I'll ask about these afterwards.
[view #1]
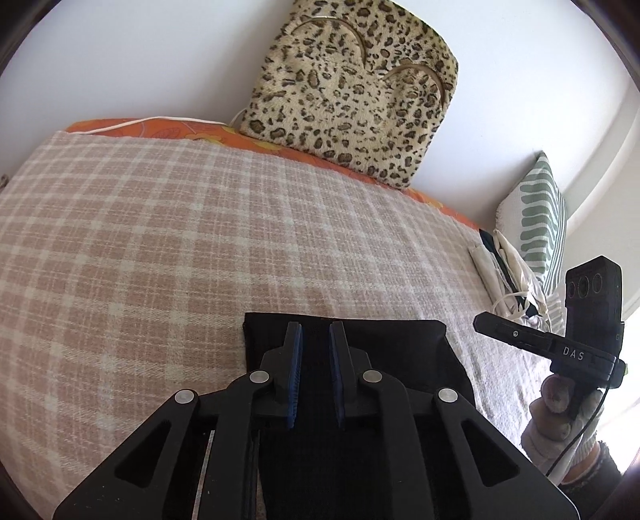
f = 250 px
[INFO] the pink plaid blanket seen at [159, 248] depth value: 17.0 cm
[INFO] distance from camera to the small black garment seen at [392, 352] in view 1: 18.8 cm
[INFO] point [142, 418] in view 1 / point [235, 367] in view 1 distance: 7.3 cm
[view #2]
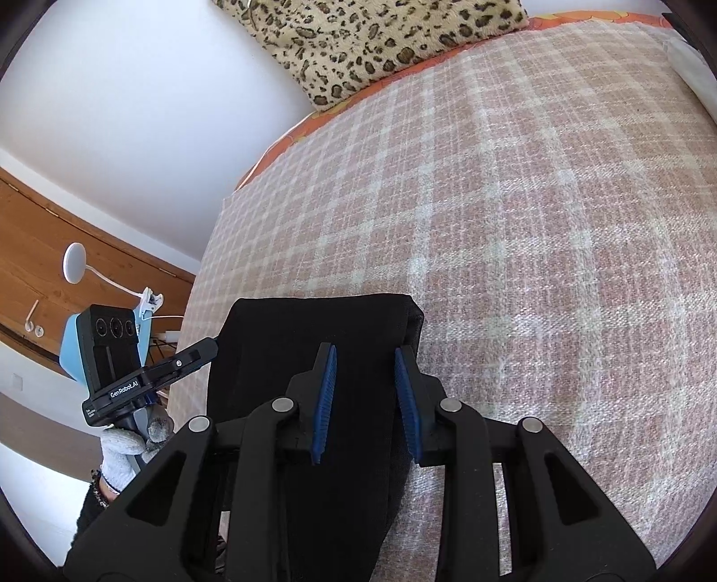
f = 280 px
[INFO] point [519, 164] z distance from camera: 13.9 cm
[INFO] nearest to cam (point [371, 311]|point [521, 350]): point [521, 350]
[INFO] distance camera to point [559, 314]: 10.3 cm
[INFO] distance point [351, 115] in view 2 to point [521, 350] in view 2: 33.0 cm
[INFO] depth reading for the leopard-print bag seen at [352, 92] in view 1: 34.5 cm
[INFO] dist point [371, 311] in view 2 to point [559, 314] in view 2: 9.8 cm
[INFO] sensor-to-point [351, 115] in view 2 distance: 31.2 cm
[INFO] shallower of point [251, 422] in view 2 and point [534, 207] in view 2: point [251, 422] in view 2
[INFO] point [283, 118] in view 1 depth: 34.6 cm
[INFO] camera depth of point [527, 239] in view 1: 63.5 cm
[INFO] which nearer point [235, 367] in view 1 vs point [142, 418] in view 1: point [142, 418] in view 1
